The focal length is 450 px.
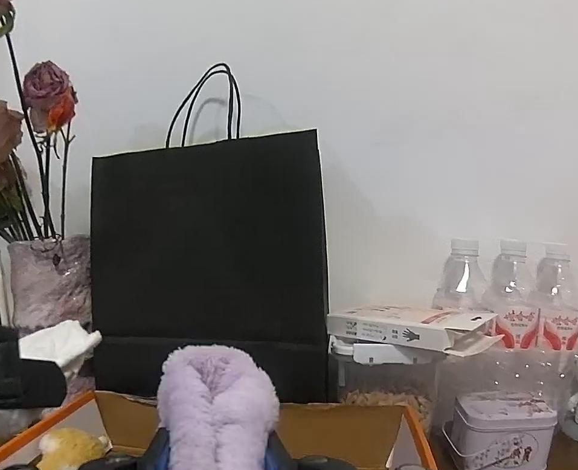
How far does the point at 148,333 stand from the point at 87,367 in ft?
0.339

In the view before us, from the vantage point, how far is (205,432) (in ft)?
0.347

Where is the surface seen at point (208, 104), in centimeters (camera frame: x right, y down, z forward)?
(-9.6, -16.9, 55.0)

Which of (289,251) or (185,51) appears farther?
(185,51)

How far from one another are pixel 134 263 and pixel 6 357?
0.366m

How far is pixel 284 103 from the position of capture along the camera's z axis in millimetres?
538

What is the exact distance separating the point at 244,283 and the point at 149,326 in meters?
0.113

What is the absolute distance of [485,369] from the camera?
1.483 feet

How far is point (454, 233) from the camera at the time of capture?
1.676 feet

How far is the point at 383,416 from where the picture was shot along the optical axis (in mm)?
387

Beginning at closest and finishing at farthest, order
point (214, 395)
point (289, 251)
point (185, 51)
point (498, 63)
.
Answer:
point (214, 395) → point (289, 251) → point (498, 63) → point (185, 51)

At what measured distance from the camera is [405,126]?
51.8cm

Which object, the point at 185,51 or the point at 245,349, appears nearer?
the point at 245,349

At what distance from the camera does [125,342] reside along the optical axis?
1.449ft

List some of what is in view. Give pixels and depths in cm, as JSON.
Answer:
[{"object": "box", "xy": [343, 429], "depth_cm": 39.0}, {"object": "small tin", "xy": [506, 429], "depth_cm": 36.3}, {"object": "yellow plush toy", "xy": [71, 447], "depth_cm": 29.6}, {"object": "fluffy purple cloth", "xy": [216, 441], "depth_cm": 10.3}]

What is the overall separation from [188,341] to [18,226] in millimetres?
248

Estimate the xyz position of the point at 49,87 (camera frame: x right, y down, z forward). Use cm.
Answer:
(-22.0, -15.5, 37.7)

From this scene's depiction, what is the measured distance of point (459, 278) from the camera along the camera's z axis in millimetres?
485
